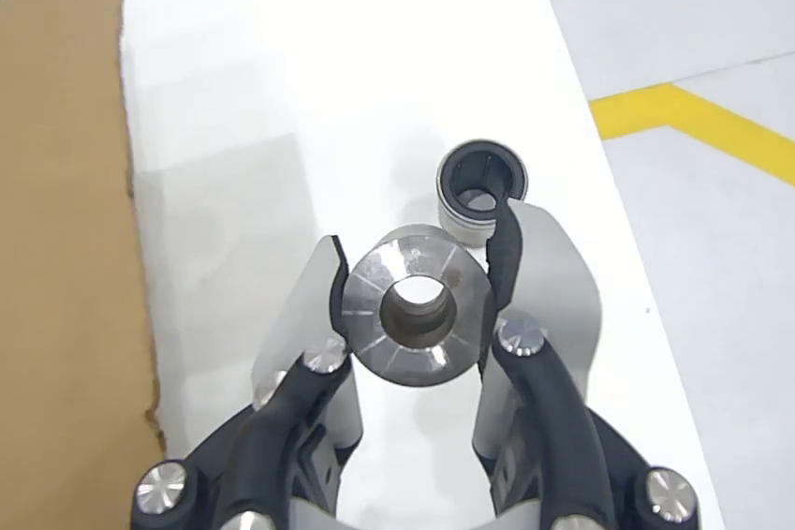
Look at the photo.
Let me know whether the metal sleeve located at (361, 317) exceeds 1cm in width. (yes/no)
Yes.
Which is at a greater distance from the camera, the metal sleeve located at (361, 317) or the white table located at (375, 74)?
The white table.
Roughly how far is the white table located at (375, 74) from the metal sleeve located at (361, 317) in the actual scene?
28.7cm.
